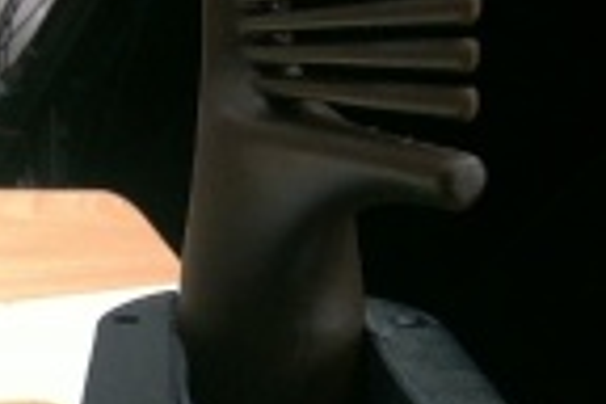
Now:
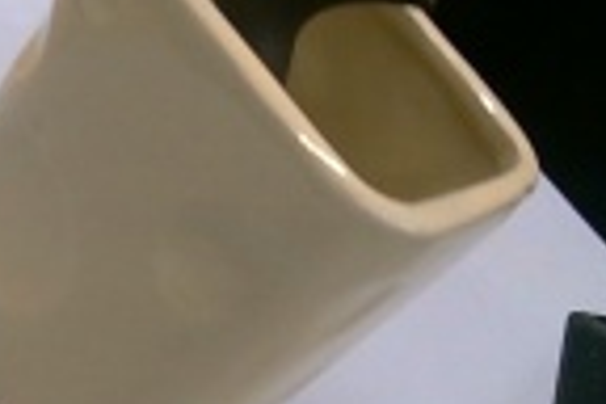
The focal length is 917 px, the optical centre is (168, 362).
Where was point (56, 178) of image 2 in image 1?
out of view
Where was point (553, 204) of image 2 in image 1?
out of view
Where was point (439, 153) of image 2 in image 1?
out of view
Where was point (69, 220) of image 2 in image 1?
out of view
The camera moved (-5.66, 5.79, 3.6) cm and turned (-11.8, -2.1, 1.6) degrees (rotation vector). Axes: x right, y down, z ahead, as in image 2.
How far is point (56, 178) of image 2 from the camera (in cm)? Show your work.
Match in image 1: out of view, so can't triangulate
Estimated depth ≈ 17.6 cm
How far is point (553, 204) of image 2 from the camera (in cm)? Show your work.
Match in image 1: out of view, so can't triangulate
Estimated depth ≈ 49.8 cm
